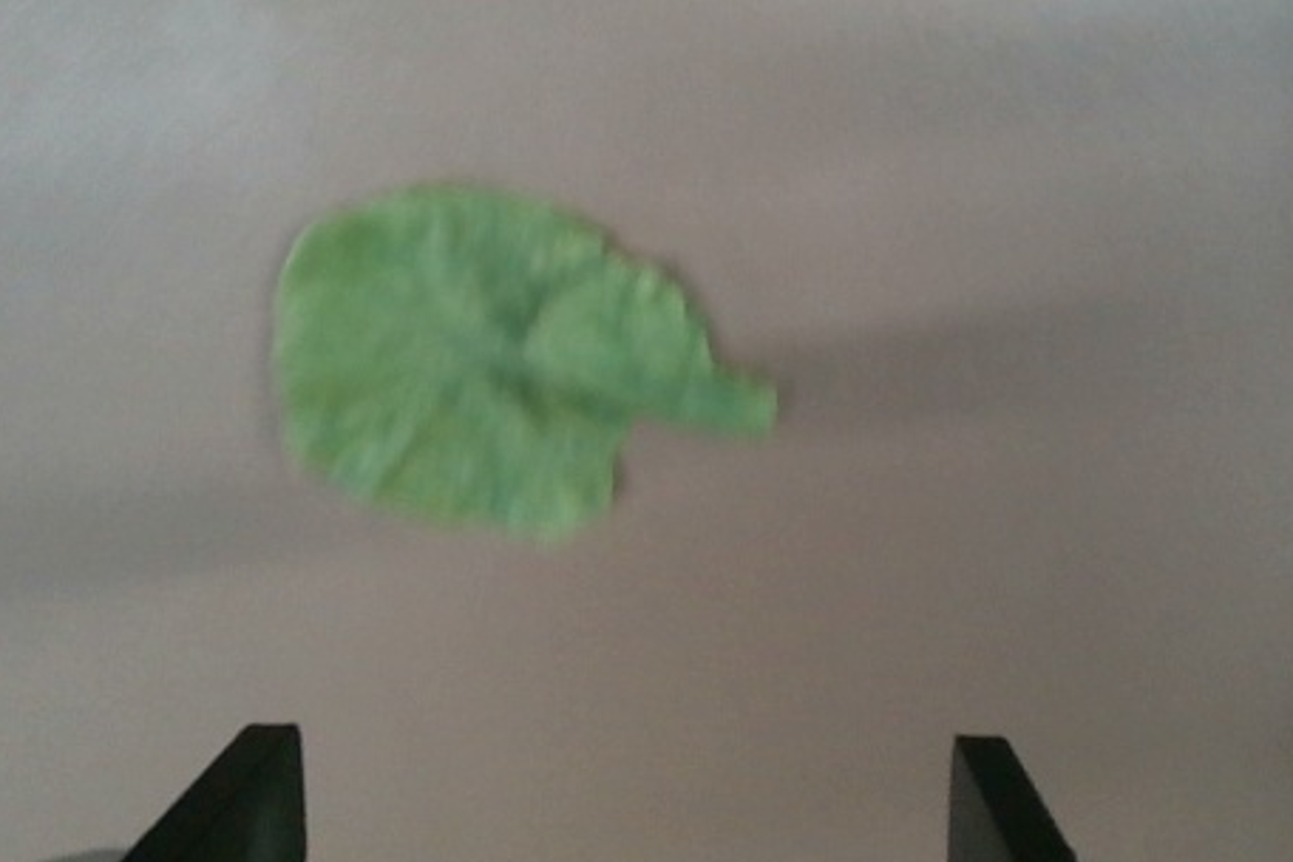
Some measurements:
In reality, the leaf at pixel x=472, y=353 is 0.100 m wide.
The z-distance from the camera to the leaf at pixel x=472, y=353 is 0.328 m.
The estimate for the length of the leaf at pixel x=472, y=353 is 0.151 m.
